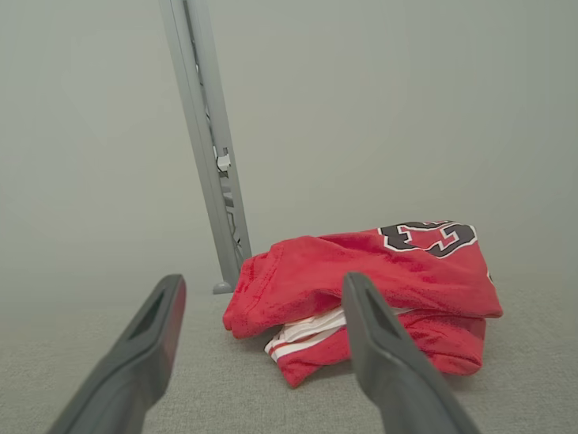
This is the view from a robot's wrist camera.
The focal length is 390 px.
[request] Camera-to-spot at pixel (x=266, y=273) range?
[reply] 15.2 inches
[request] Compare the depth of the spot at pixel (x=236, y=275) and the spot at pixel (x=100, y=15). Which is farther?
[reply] the spot at pixel (x=236, y=275)
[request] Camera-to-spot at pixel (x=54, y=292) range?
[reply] 30.8 inches
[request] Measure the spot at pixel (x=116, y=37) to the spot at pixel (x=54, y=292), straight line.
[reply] 20.8 inches
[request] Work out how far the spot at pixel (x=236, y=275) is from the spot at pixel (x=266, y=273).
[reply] 16.7 inches
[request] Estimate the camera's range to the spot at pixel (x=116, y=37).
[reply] 24.8 inches
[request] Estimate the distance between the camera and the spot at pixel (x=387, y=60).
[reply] 26.1 inches
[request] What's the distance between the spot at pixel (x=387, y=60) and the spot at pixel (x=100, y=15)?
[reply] 18.9 inches
